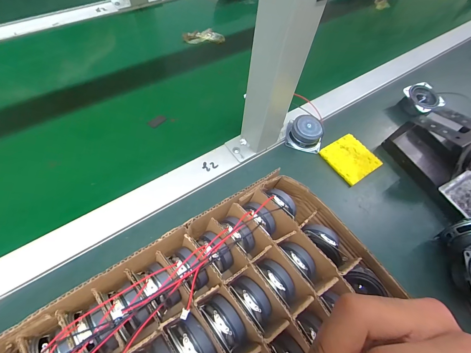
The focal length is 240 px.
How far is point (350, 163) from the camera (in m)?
0.339
